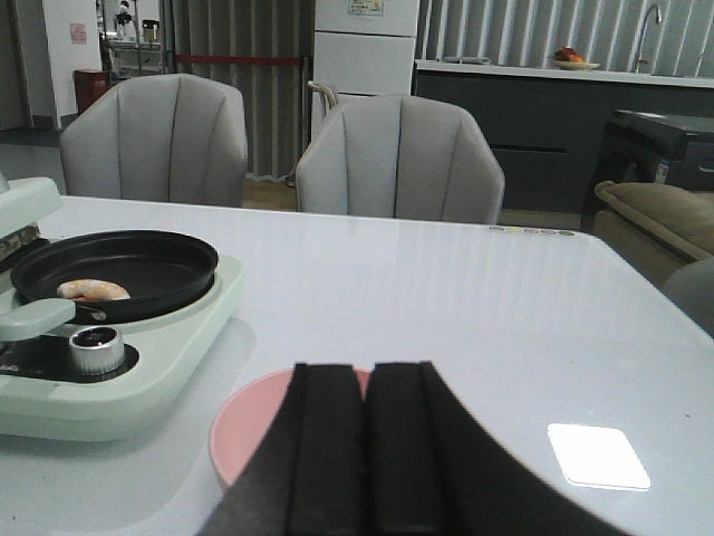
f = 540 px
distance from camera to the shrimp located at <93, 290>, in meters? 0.456
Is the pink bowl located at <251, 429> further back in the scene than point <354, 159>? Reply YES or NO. NO.
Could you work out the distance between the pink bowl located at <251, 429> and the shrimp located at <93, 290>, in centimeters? 20.7
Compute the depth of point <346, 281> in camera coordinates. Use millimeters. 666
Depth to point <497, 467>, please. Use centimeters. 7.6
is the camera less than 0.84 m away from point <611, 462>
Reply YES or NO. YES.
